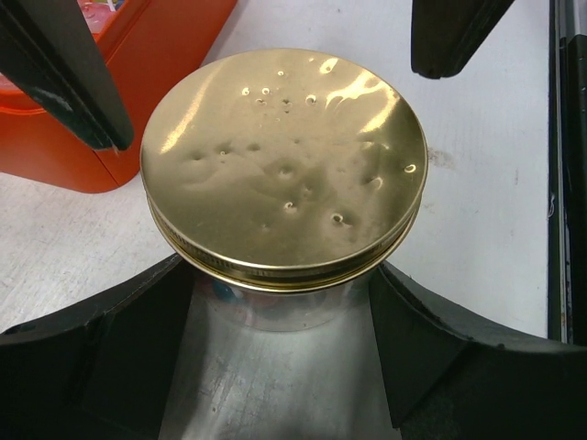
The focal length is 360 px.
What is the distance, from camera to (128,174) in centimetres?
16.8

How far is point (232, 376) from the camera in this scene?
0.436ft

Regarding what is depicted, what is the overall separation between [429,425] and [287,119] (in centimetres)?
8.5

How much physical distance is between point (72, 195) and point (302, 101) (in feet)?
0.406

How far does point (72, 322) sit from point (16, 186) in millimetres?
128

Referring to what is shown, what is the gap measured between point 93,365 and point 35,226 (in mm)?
114

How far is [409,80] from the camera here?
207mm

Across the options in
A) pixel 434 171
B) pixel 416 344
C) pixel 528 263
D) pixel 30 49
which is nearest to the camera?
pixel 30 49

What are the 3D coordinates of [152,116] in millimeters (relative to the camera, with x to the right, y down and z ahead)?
(-40, -31, 103)

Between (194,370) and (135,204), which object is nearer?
(194,370)

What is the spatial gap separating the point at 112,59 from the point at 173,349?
11.1cm

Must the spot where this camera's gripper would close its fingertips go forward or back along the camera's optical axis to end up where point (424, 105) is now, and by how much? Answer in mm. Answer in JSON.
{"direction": "forward", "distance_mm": 49}

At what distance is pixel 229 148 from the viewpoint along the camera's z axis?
9.8 cm

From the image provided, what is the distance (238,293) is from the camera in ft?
0.338

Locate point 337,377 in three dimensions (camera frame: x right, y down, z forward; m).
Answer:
(0.017, 0.057, 0.133)

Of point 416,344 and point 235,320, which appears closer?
point 416,344

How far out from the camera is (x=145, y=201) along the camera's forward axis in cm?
16.6

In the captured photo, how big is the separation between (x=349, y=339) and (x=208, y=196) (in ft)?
0.275

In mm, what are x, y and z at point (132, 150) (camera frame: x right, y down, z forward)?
(-73, -34, 164)

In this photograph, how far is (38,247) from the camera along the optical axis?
0.508ft

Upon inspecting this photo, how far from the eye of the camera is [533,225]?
0.165 meters

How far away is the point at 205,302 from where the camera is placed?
0.479 ft

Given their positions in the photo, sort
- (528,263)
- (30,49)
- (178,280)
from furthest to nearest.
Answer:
(528,263) > (178,280) > (30,49)

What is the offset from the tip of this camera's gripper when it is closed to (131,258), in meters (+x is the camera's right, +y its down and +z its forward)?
(-0.063, -0.003, 0.004)

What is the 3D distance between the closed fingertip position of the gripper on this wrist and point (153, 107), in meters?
0.098

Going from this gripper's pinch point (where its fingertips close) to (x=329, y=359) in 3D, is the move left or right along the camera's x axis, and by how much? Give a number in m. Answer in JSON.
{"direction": "right", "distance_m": 0.019}

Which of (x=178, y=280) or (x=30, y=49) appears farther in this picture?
(x=178, y=280)
